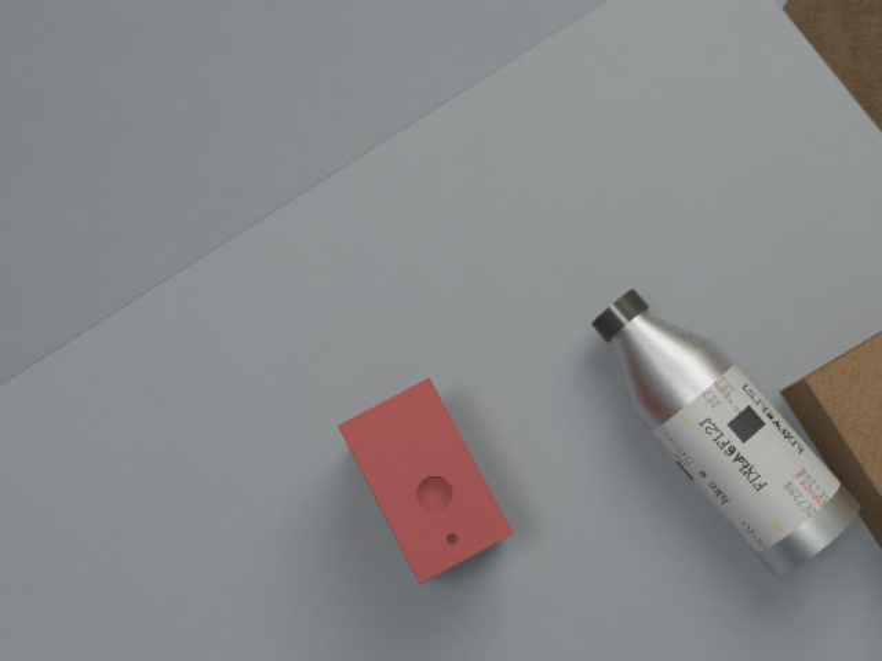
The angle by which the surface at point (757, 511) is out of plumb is 48 deg.
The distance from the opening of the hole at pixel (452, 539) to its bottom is 0.6 cm.
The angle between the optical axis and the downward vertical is 12 deg.
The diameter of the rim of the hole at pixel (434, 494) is 1.7 cm.
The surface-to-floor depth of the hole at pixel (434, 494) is 0.7 cm.
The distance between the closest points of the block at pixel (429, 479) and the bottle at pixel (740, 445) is 9.0 cm.
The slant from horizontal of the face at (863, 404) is 0 deg.
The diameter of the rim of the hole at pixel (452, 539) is 0.5 cm.
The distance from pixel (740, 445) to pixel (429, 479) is 15.8 cm.
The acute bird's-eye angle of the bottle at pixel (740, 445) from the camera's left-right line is 51 deg.
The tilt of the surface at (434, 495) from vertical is 90 deg.
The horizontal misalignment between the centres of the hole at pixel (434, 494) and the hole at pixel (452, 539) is 2.3 cm.
